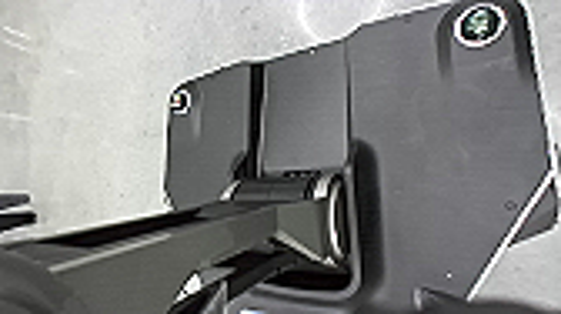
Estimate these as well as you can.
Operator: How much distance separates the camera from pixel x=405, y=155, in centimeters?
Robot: 40.8 cm from the camera.
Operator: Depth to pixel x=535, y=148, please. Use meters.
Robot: Close to 0.346 m.
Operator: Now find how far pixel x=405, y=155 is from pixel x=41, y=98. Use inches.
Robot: Estimated: 69.1 in.
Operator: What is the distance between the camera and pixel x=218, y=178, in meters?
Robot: That's 0.571 m.
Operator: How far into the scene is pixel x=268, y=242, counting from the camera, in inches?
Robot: 13.1 in from the camera.
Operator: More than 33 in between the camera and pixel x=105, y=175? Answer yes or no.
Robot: Yes
